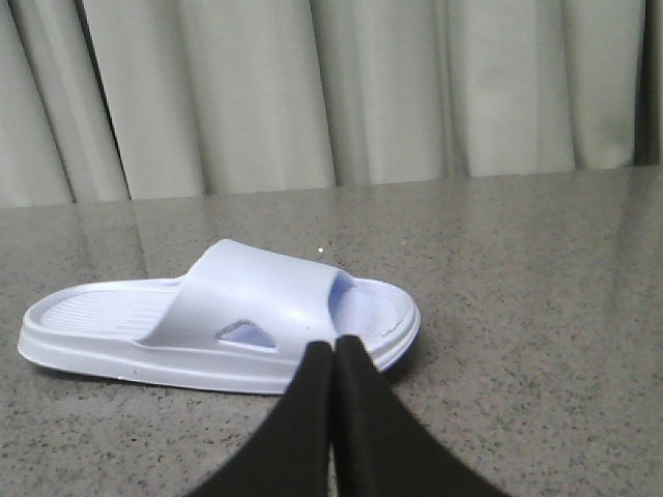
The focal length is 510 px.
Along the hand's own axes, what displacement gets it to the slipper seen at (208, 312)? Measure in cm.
6.4 cm to the left; 5.6 cm down; 13.3 cm forward
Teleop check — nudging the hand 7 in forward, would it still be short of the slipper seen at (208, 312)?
no
